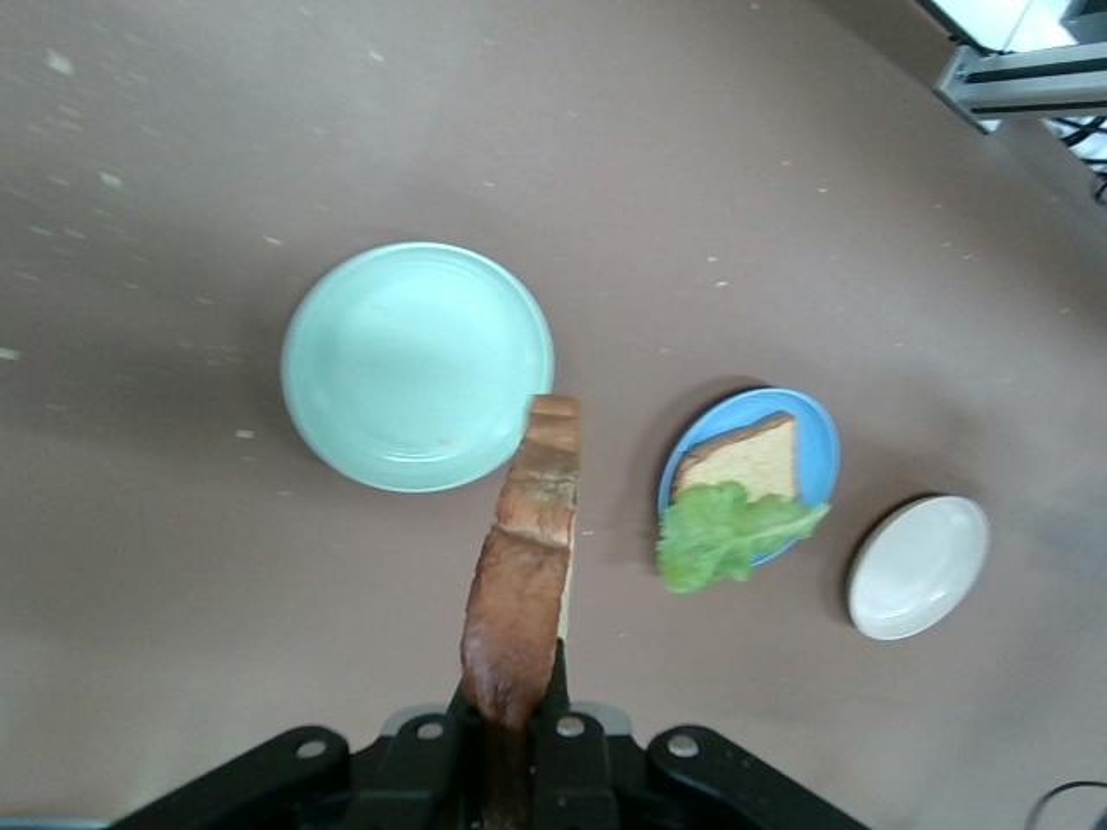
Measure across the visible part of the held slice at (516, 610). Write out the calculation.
Actual size ≈ 1.8 cm
Opposite edges: (467, 602), (561, 618)
Apparent size = √((561 − 467)² + (618 − 602)²) = 95 px
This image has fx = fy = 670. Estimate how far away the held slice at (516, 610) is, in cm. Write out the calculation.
Distance from the camera = focal length × actual size / apparent size = 670 × 1.8 / 95 = 12.7 cm
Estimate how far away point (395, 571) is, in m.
0.590
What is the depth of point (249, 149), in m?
0.437
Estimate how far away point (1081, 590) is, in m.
0.969
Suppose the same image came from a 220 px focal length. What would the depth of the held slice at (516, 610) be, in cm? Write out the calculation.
Distance from the camera = focal length × actual size / apparent size = 220 × 1.8 / 95 = 4.2 cm
